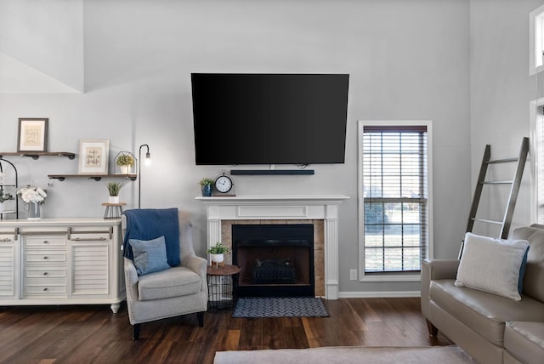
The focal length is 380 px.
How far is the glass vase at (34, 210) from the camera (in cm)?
415.6
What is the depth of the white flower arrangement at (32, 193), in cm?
408.2
